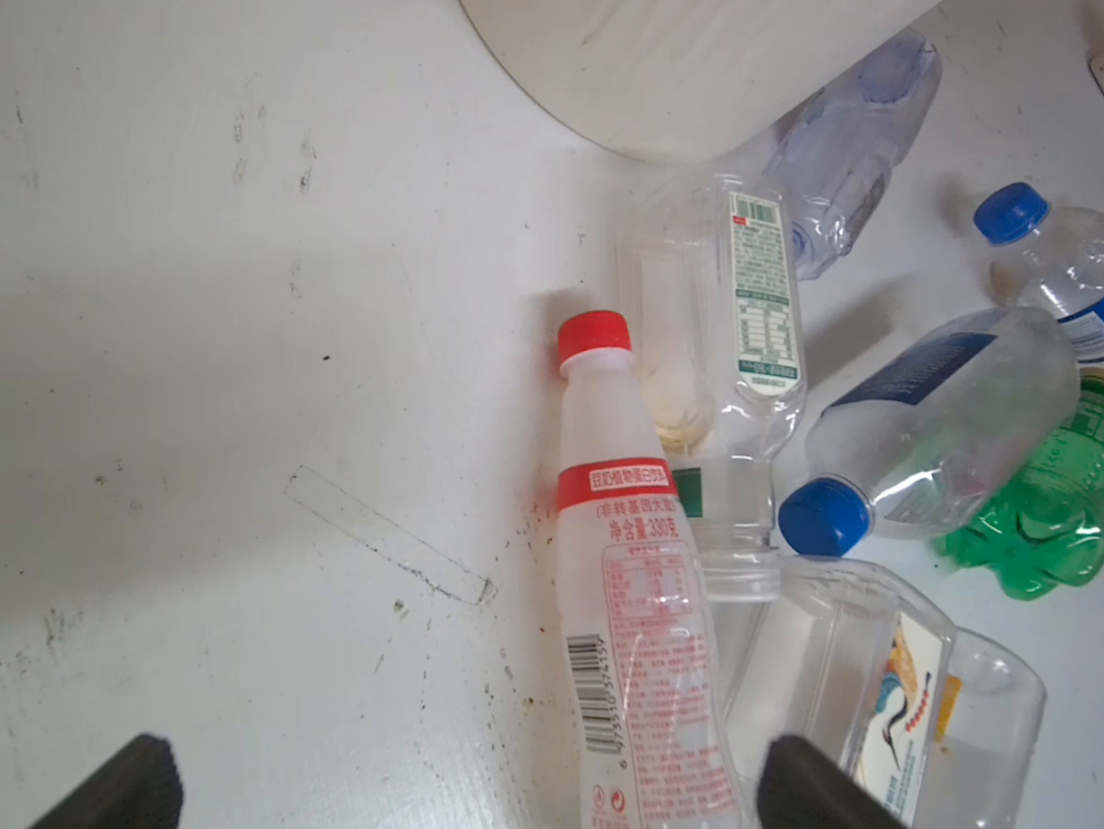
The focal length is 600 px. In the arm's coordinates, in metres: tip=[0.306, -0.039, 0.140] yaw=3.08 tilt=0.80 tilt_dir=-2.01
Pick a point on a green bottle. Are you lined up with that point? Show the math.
Green bottle: at (1037, 536)
Where the gripper would land if it went straight down: (344, 679)
Error right in the picture ≈ 0.322 m
Error up in the picture ≈ 0.050 m
Picture right, in the arm's axes = (cos(yaw), sin(yaw)) = (cos(3.08), sin(3.08)) = (-0.998, 0.062)
Picture up, in the arm's axes = (-sin(yaw), cos(yaw)) = (-0.062, -0.998)
Move = error right × picture right + error up × picture up = 0.322 × (-0.998, 0.062) + 0.050 × (-0.062, -0.998) = (-0.324, -0.030) m
Target = tip + move = (0.306, -0.039) + (-0.324, -0.030) = (-0.018, -0.069) m
Distance to move = √((-0.324)² + (-0.030)²) = 0.325 m
Lined up (within 0.02 m)? 0.325 ≥ 0.02, so no
